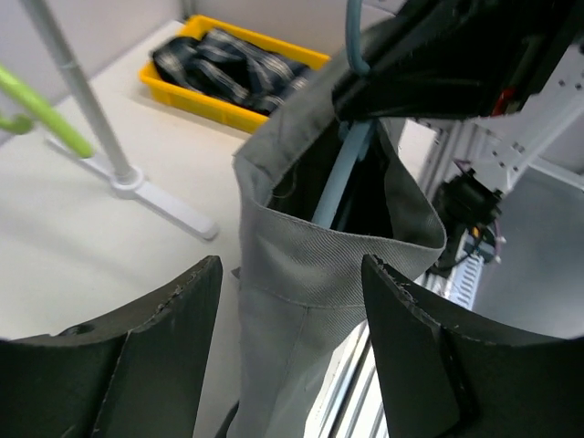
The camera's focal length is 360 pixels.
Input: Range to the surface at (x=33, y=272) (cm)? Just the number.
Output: 53.0
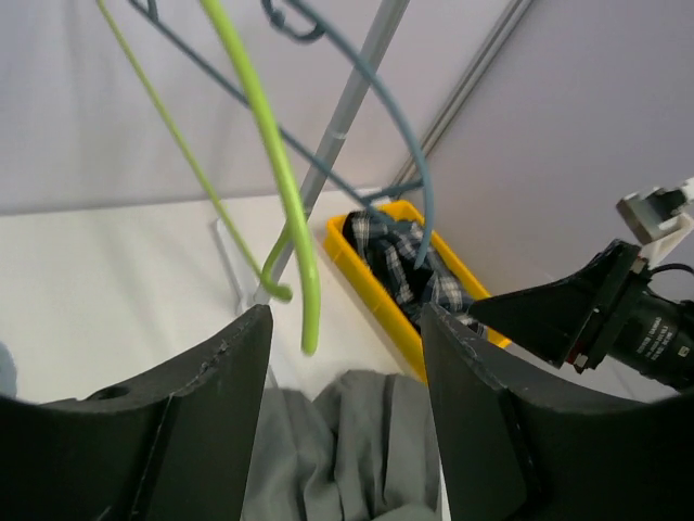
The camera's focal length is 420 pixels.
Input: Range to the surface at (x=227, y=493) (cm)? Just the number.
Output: 9.5
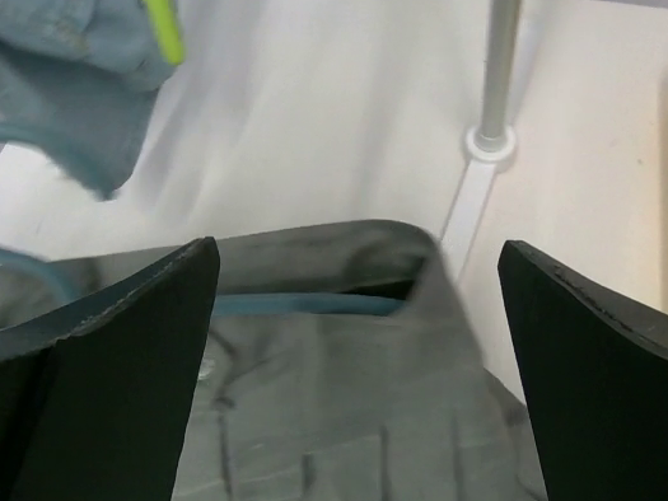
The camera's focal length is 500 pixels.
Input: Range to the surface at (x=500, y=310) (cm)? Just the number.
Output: 53.9
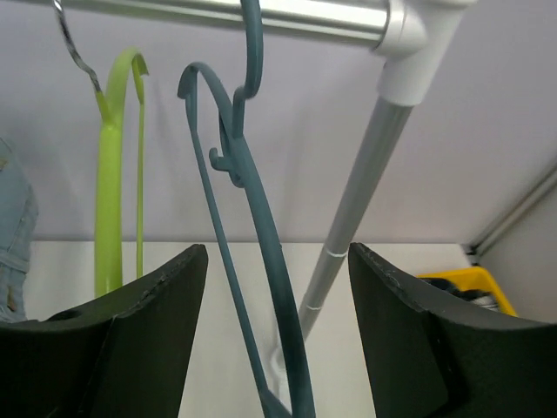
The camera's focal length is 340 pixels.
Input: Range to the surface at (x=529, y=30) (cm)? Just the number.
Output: 43.5
